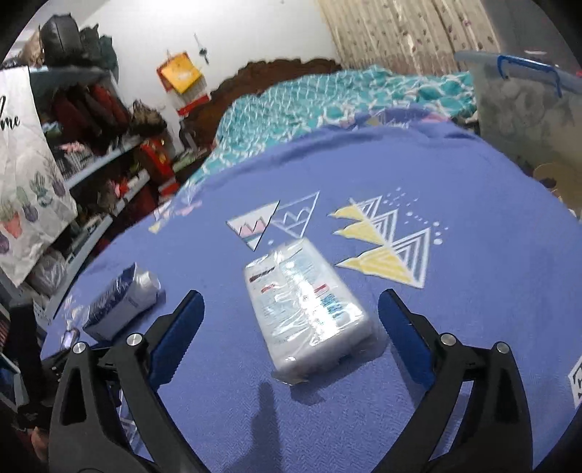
[INFO] more remote of the tissue pack @ (307, 303) and the surface at (259, 88): The surface at (259, 88)
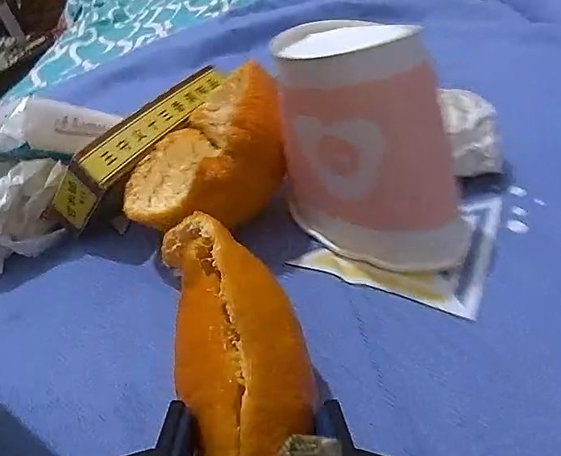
[INFO] more remote of the surface at (530, 41) and the yellow-and-black carton @ (141, 146): The surface at (530, 41)
